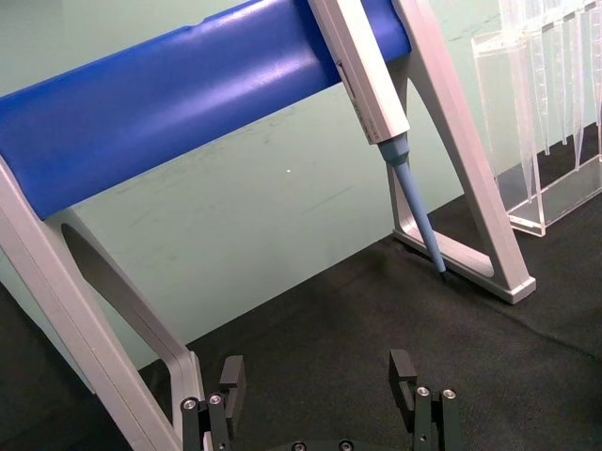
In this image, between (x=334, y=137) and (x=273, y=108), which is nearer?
(x=273, y=108)

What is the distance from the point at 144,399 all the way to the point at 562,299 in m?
0.296

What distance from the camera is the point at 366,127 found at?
23.3 centimetres

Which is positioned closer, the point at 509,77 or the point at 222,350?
the point at 509,77

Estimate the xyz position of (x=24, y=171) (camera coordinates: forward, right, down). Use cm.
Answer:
(20.6, -15.6, -2.7)

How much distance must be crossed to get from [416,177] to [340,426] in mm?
651

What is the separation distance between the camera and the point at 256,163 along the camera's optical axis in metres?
0.684

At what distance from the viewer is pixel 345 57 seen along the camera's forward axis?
0.720 feet

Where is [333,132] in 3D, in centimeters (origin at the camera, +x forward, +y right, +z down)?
(72.0, 6.0, -17.1)

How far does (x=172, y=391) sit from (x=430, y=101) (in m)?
0.338

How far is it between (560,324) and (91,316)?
0.996 feet

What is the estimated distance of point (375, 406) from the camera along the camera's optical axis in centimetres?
25.9

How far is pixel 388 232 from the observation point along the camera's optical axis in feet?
2.747

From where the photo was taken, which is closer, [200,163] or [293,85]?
[293,85]

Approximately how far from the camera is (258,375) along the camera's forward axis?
0.332m

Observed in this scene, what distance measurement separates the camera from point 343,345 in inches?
12.62

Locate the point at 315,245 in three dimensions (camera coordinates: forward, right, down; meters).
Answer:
(0.785, 0.028, 0.054)

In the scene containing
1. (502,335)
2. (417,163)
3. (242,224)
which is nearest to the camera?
(502,335)

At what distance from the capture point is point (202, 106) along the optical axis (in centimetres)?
22.9

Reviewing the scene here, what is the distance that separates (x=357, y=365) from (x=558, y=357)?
137mm

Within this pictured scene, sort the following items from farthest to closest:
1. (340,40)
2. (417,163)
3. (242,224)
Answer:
1. (417,163)
2. (242,224)
3. (340,40)

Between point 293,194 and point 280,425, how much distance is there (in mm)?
498

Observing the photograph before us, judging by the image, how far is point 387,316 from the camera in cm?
32.9
